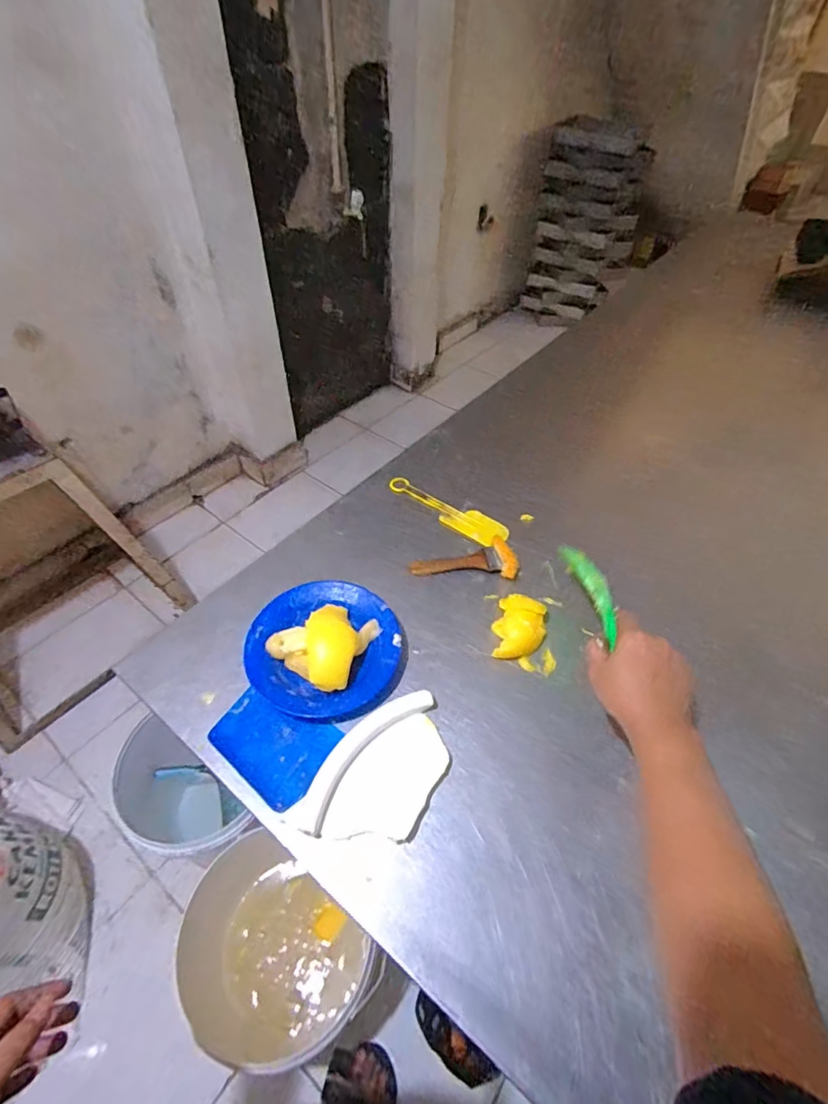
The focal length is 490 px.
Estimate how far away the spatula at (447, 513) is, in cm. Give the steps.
Opposite edges: (390, 479), (505, 541)
Real size ≈ 18.7 cm
Apparent size = √((505 − 390)² + (541 − 479)²) = 131 px
Distance = focal length × real size ÷ apparent size = 490 × 18.7 ÷ 131 = 69.9 cm
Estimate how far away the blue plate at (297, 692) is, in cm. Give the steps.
Opposite edges: (242, 651), (407, 651)
Real size ≈ 18.1 cm
Apparent size = 407 − 242 = 165 px
Distance = focal length × real size ÷ apparent size = 490 × 18.1 ÷ 165 = 53.8 cm
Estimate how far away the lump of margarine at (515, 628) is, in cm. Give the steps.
Opposite edges: (525, 596), (525, 670)
Real size ≈ 8.6 cm
Apparent size = 670 − 596 = 74 px
Distance = focal length × real size ÷ apparent size = 490 × 8.6 ÷ 74 = 56.9 cm
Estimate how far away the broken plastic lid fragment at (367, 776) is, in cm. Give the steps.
Opposite edges: (428, 691), (323, 839)
Real size ≈ 17.0 cm
Apparent size = √((428 − 323)² + (839 − 691)²) = 181 px
Distance = focal length × real size ÷ apparent size = 490 × 17.0 ÷ 181 = 46.0 cm
